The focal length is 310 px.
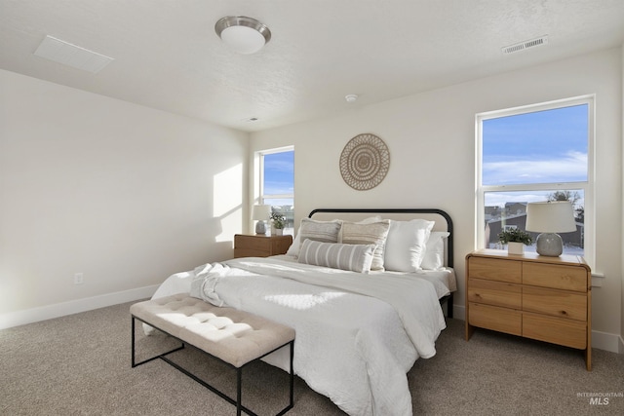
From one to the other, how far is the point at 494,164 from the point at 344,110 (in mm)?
1896

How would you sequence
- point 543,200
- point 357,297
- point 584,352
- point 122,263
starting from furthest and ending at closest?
point 122,263 → point 543,200 → point 584,352 → point 357,297

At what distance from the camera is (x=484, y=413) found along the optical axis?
1.77 meters

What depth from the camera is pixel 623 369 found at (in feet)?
7.35

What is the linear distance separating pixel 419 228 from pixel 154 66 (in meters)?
2.95

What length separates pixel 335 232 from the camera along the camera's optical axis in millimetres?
3357

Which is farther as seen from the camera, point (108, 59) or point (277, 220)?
point (277, 220)

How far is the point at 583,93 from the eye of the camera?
105 inches

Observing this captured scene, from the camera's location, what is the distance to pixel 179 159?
4.40 meters

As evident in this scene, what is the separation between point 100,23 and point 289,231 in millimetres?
3432

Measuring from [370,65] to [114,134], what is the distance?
310 centimetres

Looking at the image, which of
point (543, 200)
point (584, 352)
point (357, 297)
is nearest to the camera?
point (357, 297)

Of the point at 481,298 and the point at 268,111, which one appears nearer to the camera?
the point at 481,298

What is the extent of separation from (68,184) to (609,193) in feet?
17.0

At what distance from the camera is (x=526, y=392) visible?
1.98m

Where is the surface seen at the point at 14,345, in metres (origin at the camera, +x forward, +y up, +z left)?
(2.63, -1.16, 2.52)

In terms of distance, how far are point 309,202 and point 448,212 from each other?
6.42ft

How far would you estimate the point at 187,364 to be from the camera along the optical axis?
2.32 m

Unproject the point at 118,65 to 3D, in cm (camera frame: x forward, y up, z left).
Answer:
(286, 131, 178)

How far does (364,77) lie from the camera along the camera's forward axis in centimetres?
308

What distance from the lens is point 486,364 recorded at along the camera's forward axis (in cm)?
232

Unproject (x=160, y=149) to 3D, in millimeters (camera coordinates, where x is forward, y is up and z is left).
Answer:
(4195, 789, 2045)

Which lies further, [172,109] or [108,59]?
[172,109]
